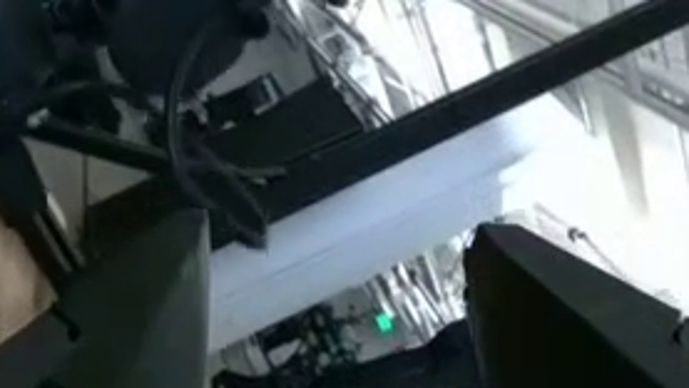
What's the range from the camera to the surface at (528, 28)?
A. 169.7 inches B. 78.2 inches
A
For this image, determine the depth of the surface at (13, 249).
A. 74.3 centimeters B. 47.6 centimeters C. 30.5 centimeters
A
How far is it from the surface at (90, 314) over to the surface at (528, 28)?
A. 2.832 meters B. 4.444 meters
B
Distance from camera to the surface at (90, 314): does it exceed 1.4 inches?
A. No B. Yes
B
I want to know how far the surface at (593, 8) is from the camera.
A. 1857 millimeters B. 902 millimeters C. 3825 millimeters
C
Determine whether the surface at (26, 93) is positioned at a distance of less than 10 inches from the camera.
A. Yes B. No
B
